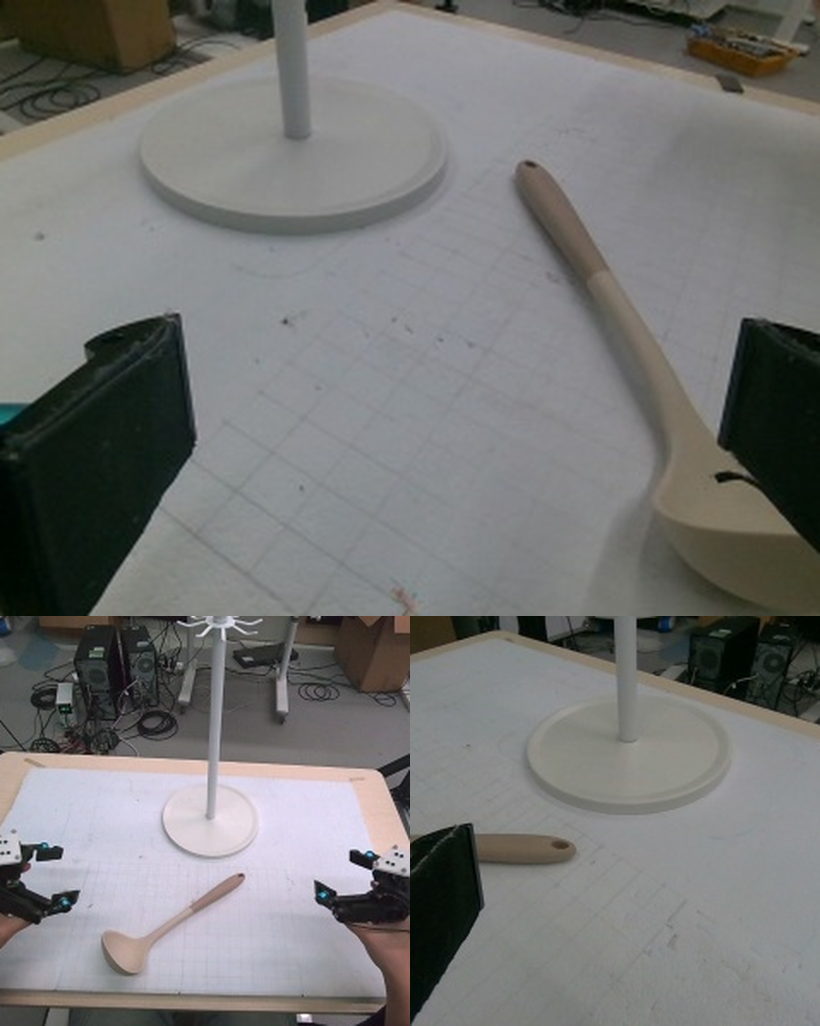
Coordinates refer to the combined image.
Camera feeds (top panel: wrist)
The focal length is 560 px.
- What distance separates the ladle at x=652, y=365 from pixel x=367, y=132, in metres?
- approximately 0.251 m
- What distance separates pixel x=201, y=24 from pixel x=713, y=100, in metres?
- approximately 2.332 m
- What distance separates pixel x=324, y=529 from pixel x=587, y=114, in metres?
- approximately 0.420 m
